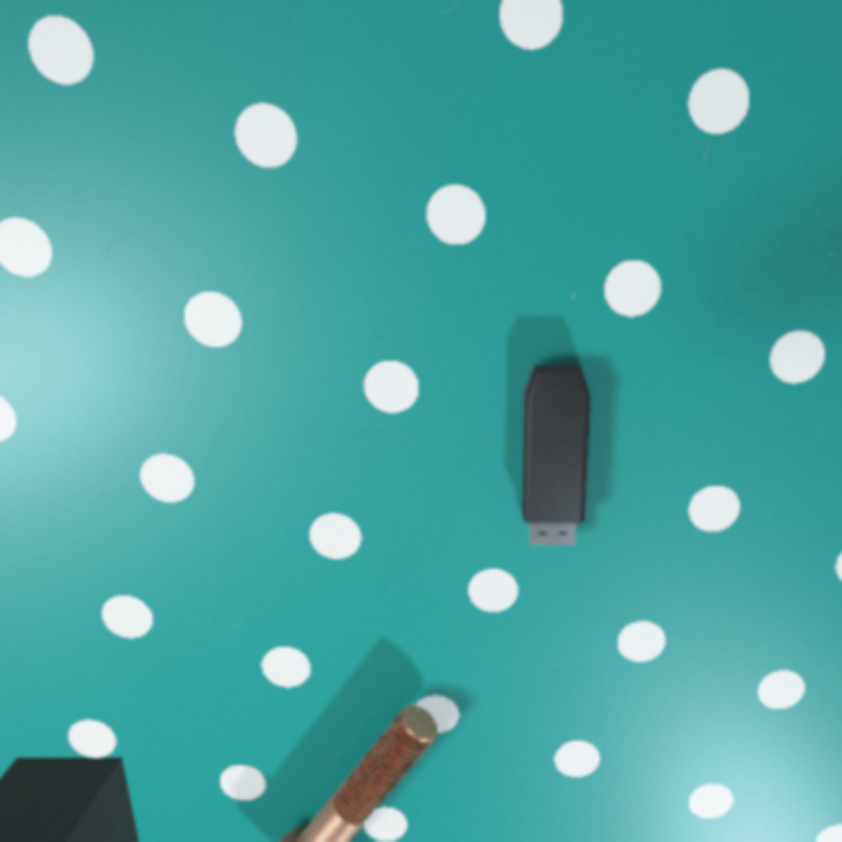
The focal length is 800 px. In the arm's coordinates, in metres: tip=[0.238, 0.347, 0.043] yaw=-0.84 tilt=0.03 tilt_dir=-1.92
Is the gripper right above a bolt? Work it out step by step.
Bolt: at (371, 778)
Going straight down, the gripper lands at: (518, 432)
Error right in the picture ≈ -0.040 m
Error up in the picture ≈ -0.096 m
Picture right, in the arm's axes = (cos(yaw), sin(yaw)) = (cos(-0.84), sin(-0.84)) = (0.667, -0.745)
Picture up, in the arm's axes = (-sin(yaw), cos(yaw)) = (0.745, 0.667)
Move = error right · picture right + error up · picture up = -0.040 · (0.667, -0.745) + (-0.096) · (0.745, 0.667) = (-0.098, -0.034) m
New position = tip + move = (0.238, 0.347) + (-0.098, -0.034) = (0.140, 0.313) m
Distance to move = √((-0.098)² + (-0.034)²) = 0.104 m
Lined up (within 0.02 m)? 0.104 ≥ 0.02, so no
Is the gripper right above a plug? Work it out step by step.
Plug: at (555, 452)
Going straight down, the gripper lands at: (518, 432)
Error right in the picture ≈ 0.009 m
Error up in the picture ≈ -0.002 m
Picture right, in the arm's axes = (cos(yaw), sin(yaw)) = (cos(-0.84), sin(-0.84)) = (0.667, -0.745)
Picture up, in the arm's axes = (-sin(yaw), cos(yaw)) = (0.745, 0.667)
Move = error right · picture right + error up · picture up = 0.009 · (0.667, -0.745) + (-0.002) · (0.745, 0.667) = (0.005, -0.008) m
New position = tip + move = (0.238, 0.347) + (0.005, -0.008) = (0.243, 0.339) m
Distance to move = √(0.005² + (-0.008)²) = 0.009 m
Lined up (within 0.02 m)? 0.009 < 0.02, so yes
